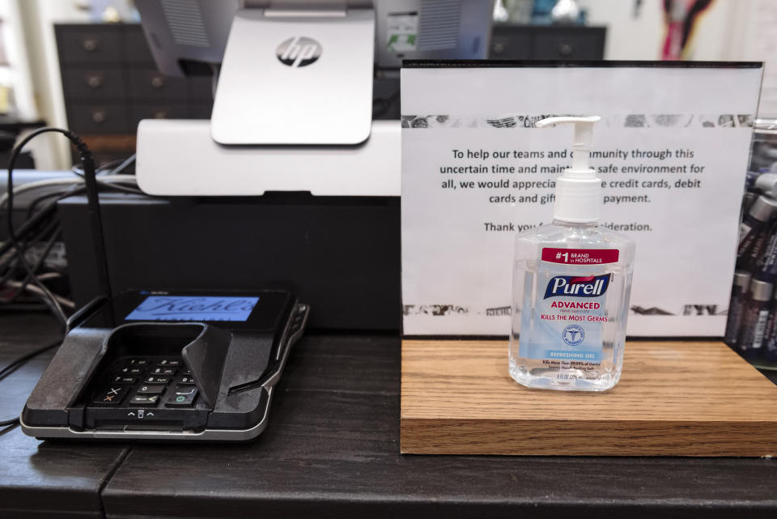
How far off is the printed paper sign from whoever took this picture? 50.6 cm.
Tell me the distance between the printed paper sign located at (523, 163) and the black box located at (250, 250). 23.1 cm.
Guess how far the surface at (770, 406) is from the lens. 44.6 cm.
